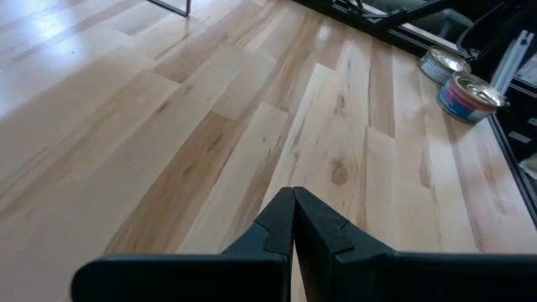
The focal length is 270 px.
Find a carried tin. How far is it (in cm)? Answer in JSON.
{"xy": [471, 100], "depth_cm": 41.3}
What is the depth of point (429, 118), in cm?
41.4
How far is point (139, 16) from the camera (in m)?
0.367
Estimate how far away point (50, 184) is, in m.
0.198
